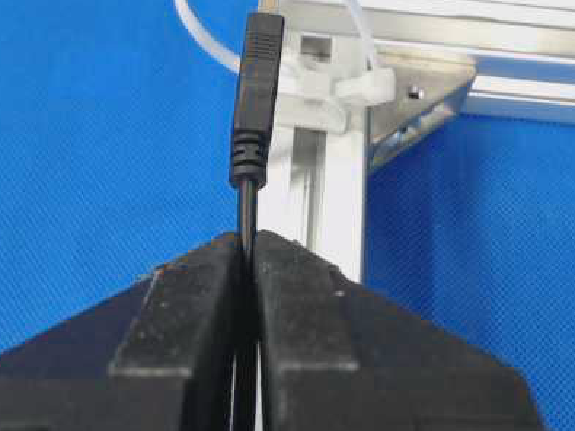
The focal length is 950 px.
distance from camera to the point at <569, 268>:
256 millimetres
farther from viewpoint the point at <120, 191> vs the point at <117, 313>:
the point at <120, 191>
depth order the point at <140, 201> vs the point at <382, 417> - farther:
the point at <140, 201>
3D distance between the point at <140, 201> and the point at <117, 313>:
153 millimetres
